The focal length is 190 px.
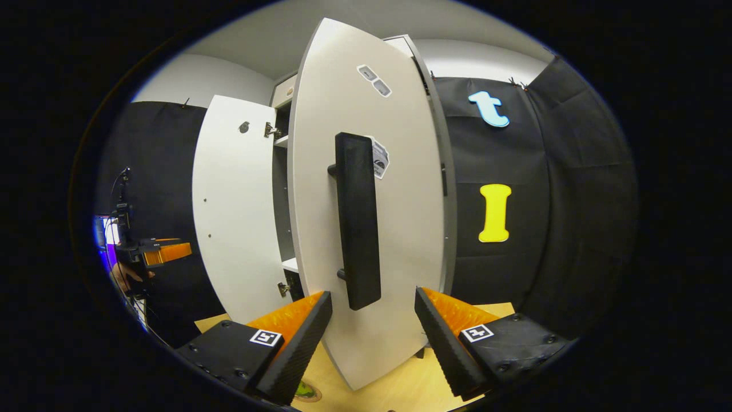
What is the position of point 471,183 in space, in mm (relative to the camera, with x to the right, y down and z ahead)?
(474, -140, 727)

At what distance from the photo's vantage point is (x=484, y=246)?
694mm

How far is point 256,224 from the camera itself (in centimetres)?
45.5

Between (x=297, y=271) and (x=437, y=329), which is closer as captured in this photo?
(x=437, y=329)

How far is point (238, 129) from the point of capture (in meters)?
0.375

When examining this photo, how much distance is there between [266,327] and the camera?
7.5cm

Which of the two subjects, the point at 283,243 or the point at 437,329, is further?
the point at 283,243

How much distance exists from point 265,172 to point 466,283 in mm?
979

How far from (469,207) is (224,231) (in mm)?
906

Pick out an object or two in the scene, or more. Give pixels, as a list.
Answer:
- black bar handle (357, 221)
- flat round disc (306, 391)

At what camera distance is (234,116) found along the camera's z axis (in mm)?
353

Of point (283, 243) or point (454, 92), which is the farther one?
point (454, 92)

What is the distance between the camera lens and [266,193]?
49.1 centimetres

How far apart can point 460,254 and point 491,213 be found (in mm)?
258

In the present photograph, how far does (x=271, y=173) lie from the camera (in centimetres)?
50.9

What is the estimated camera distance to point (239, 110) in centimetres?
36.3

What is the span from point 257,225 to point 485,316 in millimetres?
545

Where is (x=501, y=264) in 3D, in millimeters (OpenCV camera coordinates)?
(633, 288, 653)
